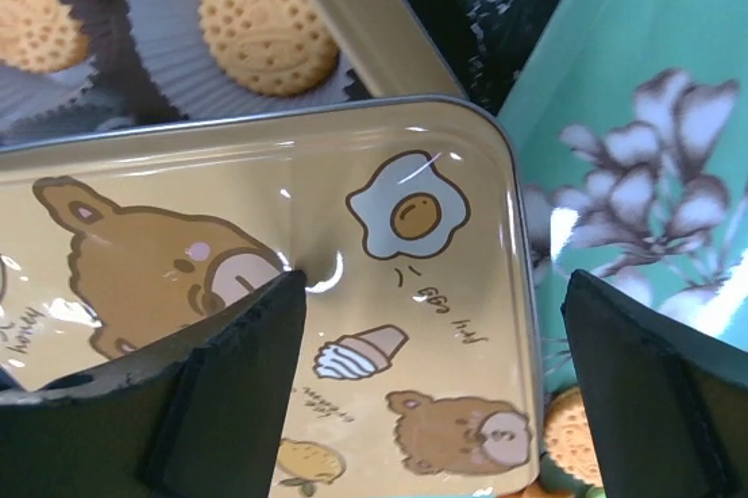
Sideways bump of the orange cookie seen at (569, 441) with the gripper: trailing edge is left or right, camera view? left
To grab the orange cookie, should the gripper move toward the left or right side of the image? right
